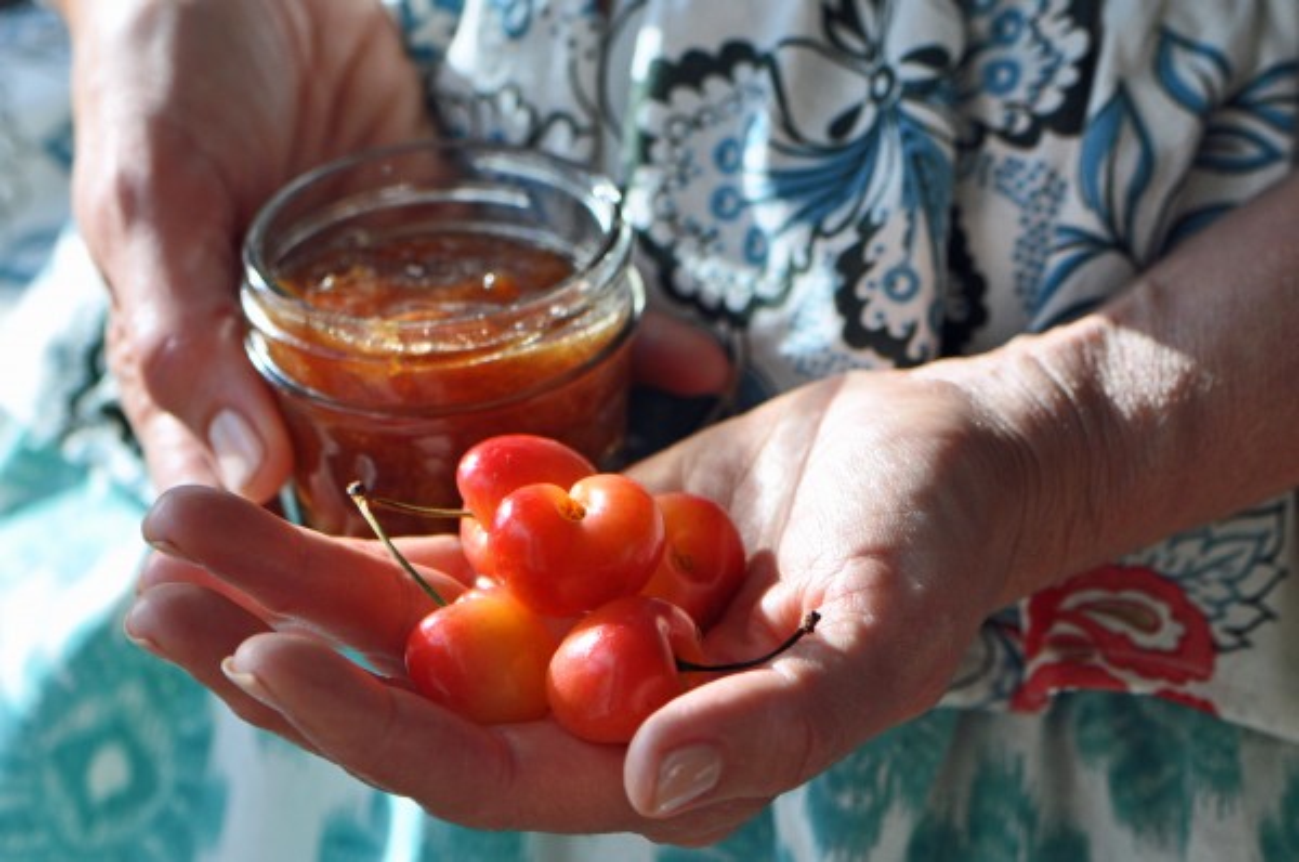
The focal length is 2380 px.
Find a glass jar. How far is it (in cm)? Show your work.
Position in the image: (438, 317)
Edges: (278, 390), (628, 230)
Size in the image = √((628 - 278)² + (390 - 230)²) = 385 px
Real size ≈ 7.0 cm
Distance = focal length · real size / size in the image = 2380 · 7.0 / 385 = 43.3 cm
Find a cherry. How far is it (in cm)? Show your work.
Position in the image: (633, 665)
Edges: (548, 694), (819, 614)
Size in the image = √((819 - 548)² + (694 - 614)²) = 283 px
Real size ≈ 4.2 cm
Distance = focal length · real size / size in the image = 2380 · 4.2 / 283 = 35.3 cm
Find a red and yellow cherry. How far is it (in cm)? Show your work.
Position in the image: (576, 542)
Edges: (492, 559), (661, 525)
Size in the image = √((661 - 492)² + (559 - 525)²) = 172 px
Real size ≈ 2.7 cm
Distance = focal length · real size / size in the image = 2380 · 2.7 / 172 = 37.4 cm
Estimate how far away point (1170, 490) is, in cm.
41.3
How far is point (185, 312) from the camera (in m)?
0.430
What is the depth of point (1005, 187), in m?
0.429
